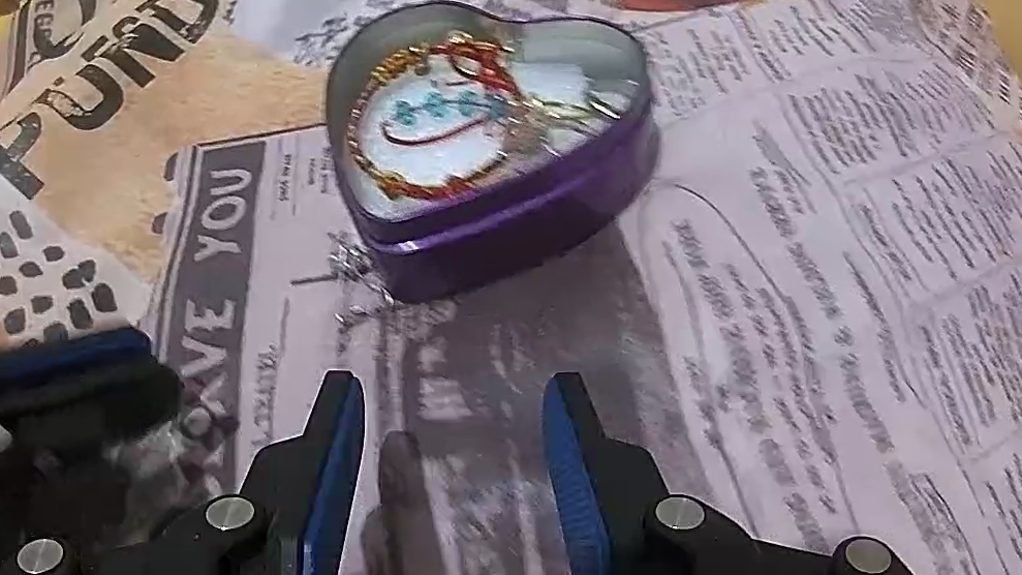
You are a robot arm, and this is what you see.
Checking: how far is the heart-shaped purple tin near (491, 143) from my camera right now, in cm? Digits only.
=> 18.1
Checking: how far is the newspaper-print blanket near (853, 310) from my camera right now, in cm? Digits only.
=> 14.3
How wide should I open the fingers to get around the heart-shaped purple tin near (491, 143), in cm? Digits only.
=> 8.8
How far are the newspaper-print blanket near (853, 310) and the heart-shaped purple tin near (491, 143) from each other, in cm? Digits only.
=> 11.1
